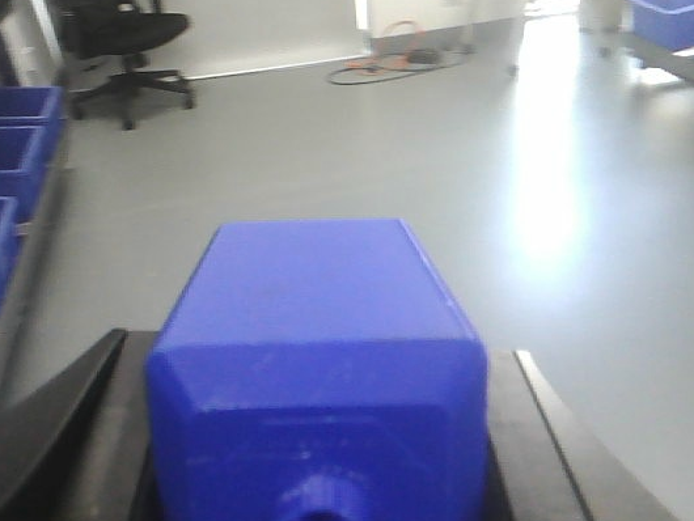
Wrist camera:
Which is further into the scene, the blue bin at pixel (688, 8) or pixel (262, 47)?
The farther one is pixel (262, 47).
how far past pixel (627, 376) is pixel (299, 182), depth-wise
Something like 0.95 meters.
From the camera, how far is pixel (284, 504)?
Around 0.08 meters.
